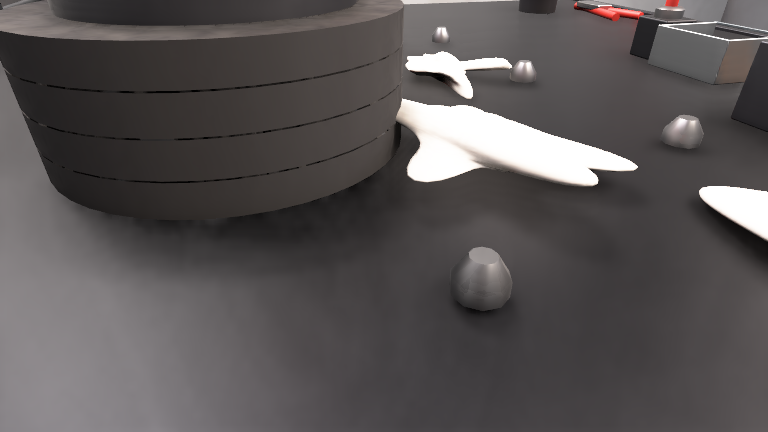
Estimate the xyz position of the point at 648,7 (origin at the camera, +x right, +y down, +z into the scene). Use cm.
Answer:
(257.1, -202.7, 453.3)

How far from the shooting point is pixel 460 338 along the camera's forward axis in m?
0.34

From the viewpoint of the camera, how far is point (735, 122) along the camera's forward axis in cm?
73.8

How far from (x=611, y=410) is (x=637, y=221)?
0.835 feet

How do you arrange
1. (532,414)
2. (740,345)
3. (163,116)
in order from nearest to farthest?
(532,414)
(740,345)
(163,116)

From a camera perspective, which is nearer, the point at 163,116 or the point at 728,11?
the point at 163,116

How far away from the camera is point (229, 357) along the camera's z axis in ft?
1.08

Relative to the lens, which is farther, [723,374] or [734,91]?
[734,91]

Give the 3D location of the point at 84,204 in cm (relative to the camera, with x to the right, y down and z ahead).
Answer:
(-32.5, -1.3, 50.7)

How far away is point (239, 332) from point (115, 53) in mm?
261

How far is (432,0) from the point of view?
3968 millimetres

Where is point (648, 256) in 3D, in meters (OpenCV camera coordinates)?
(0.245, 0.038, 0.432)

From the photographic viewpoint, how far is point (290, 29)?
0.44 m

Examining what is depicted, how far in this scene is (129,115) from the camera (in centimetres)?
42.8

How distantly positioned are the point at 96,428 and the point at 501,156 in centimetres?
40.4

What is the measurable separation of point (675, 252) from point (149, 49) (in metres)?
0.51

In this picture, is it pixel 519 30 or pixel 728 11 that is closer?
pixel 519 30

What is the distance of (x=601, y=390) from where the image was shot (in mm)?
306

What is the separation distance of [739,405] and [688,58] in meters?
0.89

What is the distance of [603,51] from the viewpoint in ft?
3.86

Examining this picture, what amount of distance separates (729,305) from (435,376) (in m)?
0.25

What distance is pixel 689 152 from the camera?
2.089 feet

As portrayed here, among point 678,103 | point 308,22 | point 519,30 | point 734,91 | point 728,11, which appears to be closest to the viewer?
point 308,22
